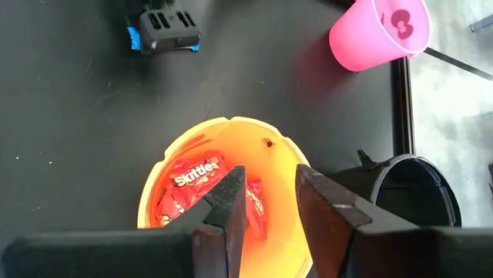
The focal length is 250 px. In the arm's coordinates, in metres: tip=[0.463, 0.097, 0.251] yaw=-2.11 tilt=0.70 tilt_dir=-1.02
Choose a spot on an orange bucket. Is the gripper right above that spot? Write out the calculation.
Orange bucket: at (192, 154)
Going straight down, the gripper lands at: (185, 194)
Offset right in the image ≈ -0.005 m (as if seen from straight overhead; perspective puts the point's pixel right of the landing spot)
Offset up in the image ≈ 0.042 m
Image right, in the arm's axes = (cos(yaw), sin(yaw)) = (cos(-2.11), sin(-2.11)) = (-0.513, -0.858)
Image up, in the arm's axes = (-sin(yaw), cos(yaw)) = (0.858, -0.513)
Move = offset right * image right + offset up * image up = -0.005 * (-0.513, -0.858) + 0.042 * (0.858, -0.513) = (0.039, -0.017) m
Goal = tip + move = (0.463, 0.097) + (0.039, -0.017) = (0.502, 0.080) m
Length of the move = sqrt(0.039^2 + (-0.017)^2) = 0.043 m
Lined up (within 0.02 m)? 0.043 >= 0.02, so no
